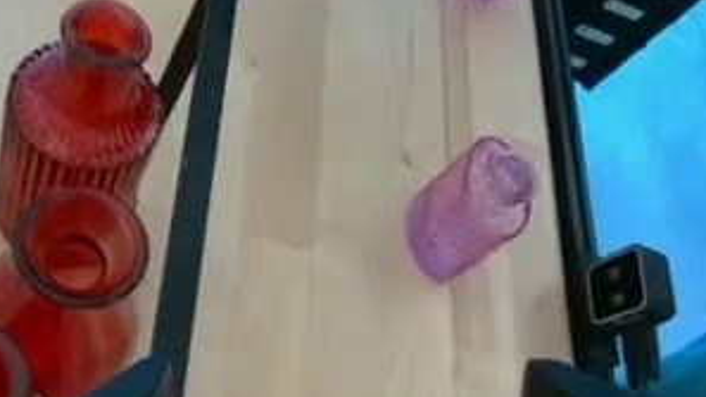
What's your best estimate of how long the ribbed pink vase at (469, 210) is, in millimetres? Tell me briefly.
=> Around 87 millimeters long.
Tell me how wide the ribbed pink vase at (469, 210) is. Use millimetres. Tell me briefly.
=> Probably around 55 millimeters.
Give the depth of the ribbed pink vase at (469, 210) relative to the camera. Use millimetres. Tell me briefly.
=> Somewhere near 438 millimeters.
